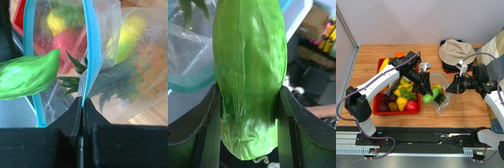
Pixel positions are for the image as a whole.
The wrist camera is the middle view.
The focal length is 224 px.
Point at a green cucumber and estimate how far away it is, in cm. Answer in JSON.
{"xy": [249, 37], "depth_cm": 11.4}
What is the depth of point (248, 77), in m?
0.122
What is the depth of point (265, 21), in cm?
11.3
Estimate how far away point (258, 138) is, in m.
0.137
